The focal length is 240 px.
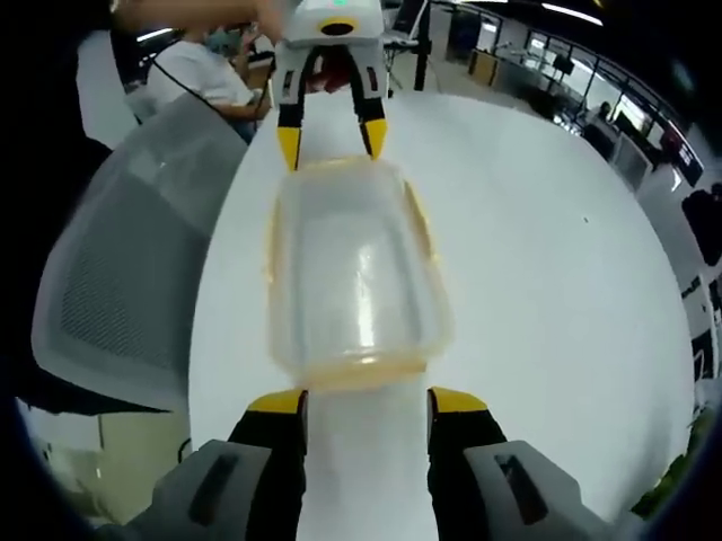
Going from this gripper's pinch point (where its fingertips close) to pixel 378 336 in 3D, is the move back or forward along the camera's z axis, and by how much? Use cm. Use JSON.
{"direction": "forward", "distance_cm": 4.9}

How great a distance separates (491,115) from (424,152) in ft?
1.178

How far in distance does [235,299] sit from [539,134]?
797 mm

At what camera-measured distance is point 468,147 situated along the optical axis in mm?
356

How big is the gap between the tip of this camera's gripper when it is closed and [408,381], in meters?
0.069

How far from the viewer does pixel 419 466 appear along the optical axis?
14.7 centimetres

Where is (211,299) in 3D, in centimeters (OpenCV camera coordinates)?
(-16.5, 2.3, 21.8)

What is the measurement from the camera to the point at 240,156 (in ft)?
1.158

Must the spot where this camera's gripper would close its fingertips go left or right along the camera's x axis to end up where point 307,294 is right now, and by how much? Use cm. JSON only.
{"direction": "left", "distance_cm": 5.9}

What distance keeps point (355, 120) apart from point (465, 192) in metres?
0.266

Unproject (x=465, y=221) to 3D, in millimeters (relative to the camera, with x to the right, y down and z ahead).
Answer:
(121, -68, 266)

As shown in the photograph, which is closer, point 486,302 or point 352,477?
point 352,477

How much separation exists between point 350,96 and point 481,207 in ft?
1.490

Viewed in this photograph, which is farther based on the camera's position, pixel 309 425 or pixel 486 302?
pixel 486 302

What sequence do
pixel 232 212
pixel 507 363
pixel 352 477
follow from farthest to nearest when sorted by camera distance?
pixel 232 212 > pixel 507 363 > pixel 352 477

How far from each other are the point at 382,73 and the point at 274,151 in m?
0.248

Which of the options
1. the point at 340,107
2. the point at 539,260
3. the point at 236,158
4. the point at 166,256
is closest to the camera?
the point at 166,256

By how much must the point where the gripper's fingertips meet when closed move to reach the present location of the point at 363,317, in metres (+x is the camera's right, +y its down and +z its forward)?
(-0.012, -0.025, 0.056)

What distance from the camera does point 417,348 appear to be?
18.8 cm

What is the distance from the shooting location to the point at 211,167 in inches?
11.54

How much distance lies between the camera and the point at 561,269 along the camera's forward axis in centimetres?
23.5

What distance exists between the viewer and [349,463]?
0.492 ft

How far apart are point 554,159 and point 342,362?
0.621m

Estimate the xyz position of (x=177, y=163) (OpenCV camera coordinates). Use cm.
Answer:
(-26.5, -16.2, 23.1)

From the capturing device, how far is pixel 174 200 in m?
0.230

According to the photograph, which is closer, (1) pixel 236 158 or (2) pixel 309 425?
(2) pixel 309 425

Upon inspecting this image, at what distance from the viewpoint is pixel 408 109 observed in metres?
0.428
